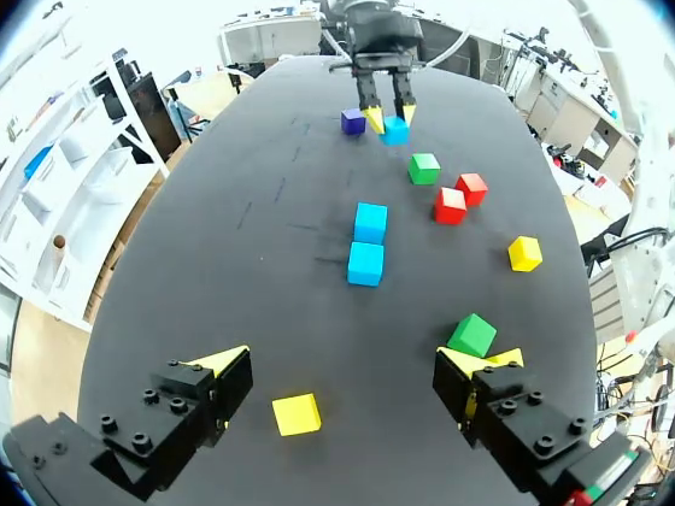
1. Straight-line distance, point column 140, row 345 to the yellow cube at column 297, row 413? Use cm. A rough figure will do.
20
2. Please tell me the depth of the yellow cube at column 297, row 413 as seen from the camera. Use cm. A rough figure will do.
16
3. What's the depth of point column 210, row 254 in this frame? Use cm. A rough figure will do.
27
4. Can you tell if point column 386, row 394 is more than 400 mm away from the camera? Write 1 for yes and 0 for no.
0
